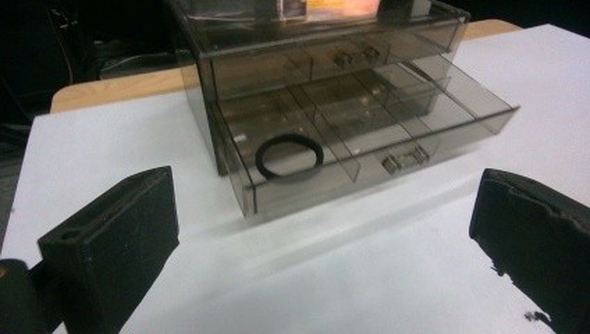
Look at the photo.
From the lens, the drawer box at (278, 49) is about 8.0 in away.
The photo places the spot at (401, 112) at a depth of 11.7 in.
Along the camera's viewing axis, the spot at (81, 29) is 57.9 in out.
